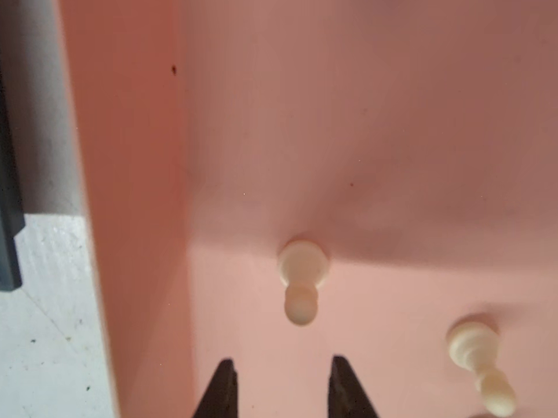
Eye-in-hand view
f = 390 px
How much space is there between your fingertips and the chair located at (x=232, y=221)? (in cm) no chair in view
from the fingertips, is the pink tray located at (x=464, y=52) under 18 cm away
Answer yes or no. yes
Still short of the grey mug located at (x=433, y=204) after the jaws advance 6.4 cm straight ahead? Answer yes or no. no grey mug in view
